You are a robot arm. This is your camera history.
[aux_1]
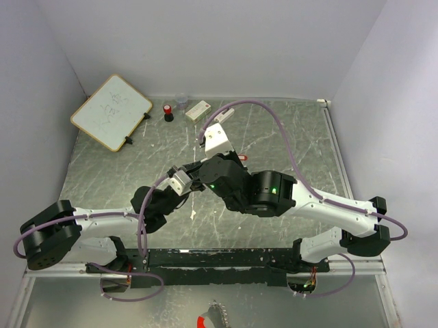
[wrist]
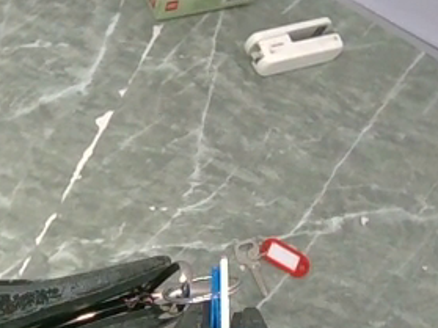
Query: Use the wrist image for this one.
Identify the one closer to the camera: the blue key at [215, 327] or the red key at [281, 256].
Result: the blue key
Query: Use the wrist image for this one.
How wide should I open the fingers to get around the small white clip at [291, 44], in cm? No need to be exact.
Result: roughly 4 centimetres
